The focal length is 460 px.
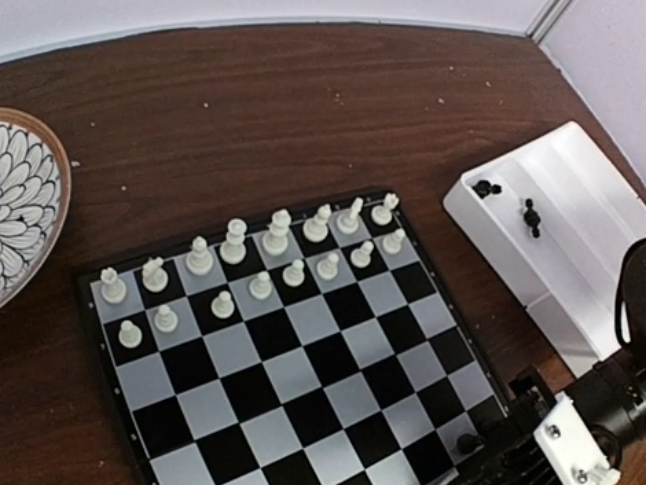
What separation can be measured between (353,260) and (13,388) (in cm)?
27.5

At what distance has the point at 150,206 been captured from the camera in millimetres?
364

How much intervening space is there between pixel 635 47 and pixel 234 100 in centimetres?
65.5

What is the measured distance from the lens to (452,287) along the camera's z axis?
40.1 centimetres

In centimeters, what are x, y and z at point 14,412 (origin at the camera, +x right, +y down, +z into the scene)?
(-21.5, 10.9, 25.6)

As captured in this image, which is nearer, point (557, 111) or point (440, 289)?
point (440, 289)

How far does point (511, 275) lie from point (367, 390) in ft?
0.617

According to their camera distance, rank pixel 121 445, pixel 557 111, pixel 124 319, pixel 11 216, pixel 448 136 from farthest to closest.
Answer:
pixel 557 111 > pixel 448 136 > pixel 11 216 > pixel 124 319 > pixel 121 445

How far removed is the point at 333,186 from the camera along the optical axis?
0.424 meters

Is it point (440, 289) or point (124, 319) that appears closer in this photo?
point (124, 319)

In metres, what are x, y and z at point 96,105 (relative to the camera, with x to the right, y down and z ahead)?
(-0.220, -0.135, 0.404)

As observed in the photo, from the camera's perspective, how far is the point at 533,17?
738 mm

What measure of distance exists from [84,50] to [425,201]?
40.2 centimetres

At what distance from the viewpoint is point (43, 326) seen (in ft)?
0.960

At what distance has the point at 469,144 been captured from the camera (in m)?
0.510

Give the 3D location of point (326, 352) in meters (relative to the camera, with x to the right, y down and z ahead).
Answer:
(0.002, 0.078, 0.322)

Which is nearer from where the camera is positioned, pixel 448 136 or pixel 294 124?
pixel 294 124

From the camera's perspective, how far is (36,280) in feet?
1.008

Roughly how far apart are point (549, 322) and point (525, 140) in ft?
0.880

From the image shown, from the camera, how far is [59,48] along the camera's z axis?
432mm

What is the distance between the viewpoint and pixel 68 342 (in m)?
0.292

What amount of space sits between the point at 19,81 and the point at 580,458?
55.9 cm

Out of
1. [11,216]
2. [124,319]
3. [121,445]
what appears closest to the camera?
[121,445]
